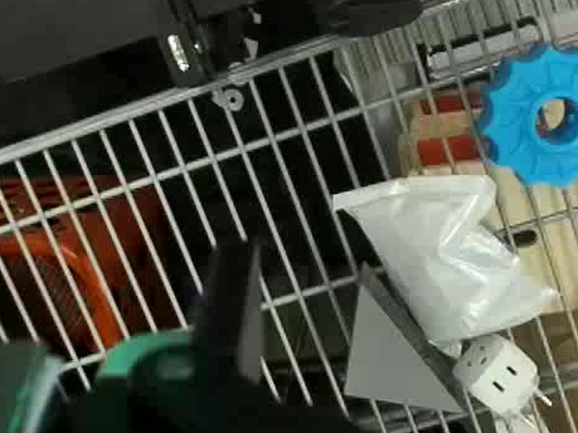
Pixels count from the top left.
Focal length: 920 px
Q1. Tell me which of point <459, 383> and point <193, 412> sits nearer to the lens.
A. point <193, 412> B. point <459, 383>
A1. A

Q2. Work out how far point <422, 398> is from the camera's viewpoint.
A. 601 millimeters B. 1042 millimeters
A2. A

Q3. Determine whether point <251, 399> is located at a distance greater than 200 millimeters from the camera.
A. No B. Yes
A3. A

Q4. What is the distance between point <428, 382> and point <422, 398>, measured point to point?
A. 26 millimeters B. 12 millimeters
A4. B

